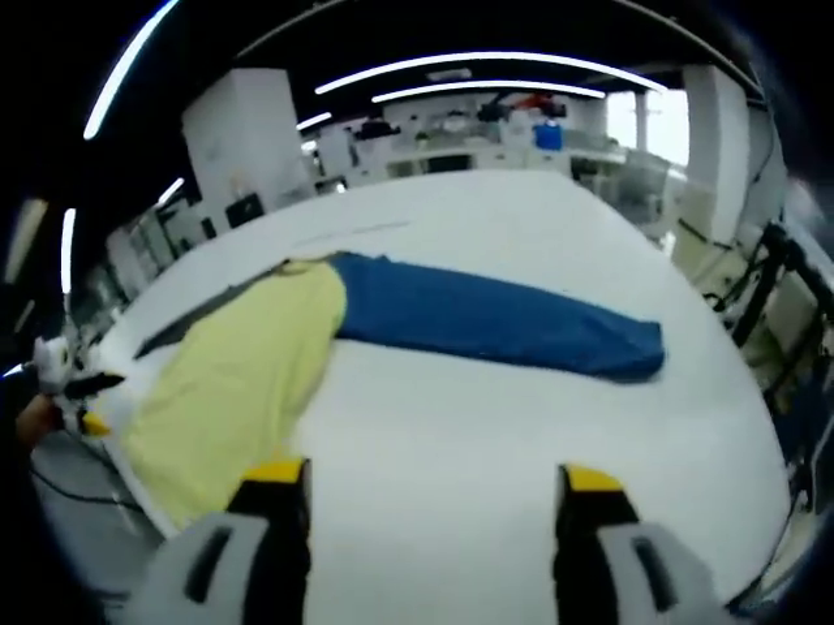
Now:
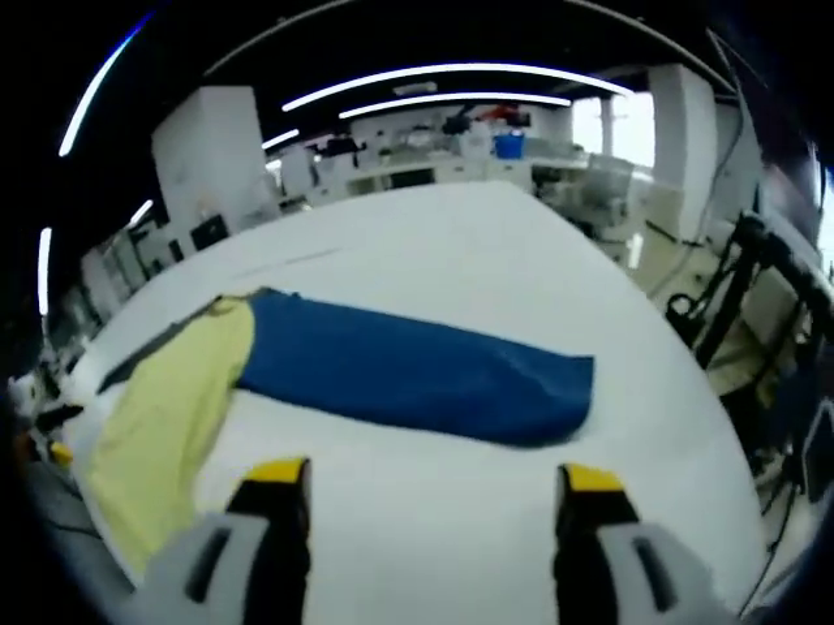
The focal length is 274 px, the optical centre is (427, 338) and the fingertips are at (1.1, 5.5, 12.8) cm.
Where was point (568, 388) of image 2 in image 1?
[644, 343]
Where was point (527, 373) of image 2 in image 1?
[612, 329]
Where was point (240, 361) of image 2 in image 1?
[339, 313]
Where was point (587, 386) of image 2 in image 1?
[658, 343]
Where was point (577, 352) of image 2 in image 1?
[645, 318]
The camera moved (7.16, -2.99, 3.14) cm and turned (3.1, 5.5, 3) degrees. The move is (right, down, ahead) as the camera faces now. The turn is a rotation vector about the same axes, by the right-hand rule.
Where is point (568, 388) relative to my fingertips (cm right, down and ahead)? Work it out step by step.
Same point in image 1: (644, 343)
Lens distortion: too large to triangulate
Depth by eye ~ 16.9 cm
Right of the camera ~ 9.8 cm
Down from the camera ~ 3.5 cm
From the fingertips = (right, down, depth) - fingertips = (9.8, 3.5, 16.9) - (1.1, 5.5, 12.8) = (8.7, -2.0, 4.1) cm
Is that point where the fingertips would close? no
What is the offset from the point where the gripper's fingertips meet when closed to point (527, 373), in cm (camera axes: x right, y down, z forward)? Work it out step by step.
Same point in image 1: (612, 329)
Lens distortion: too large to triangulate
Depth by eye ~ 18.8 cm
Right of the camera ~ 7.2 cm
Down from the camera ~ 2.5 cm
From the fingertips = (right, down, depth) - fingertips = (7.2, 2.5, 18.8) - (1.1, 5.5, 12.8) = (6.1, -3.0, 6.0) cm
Is that point where the fingertips would close? no
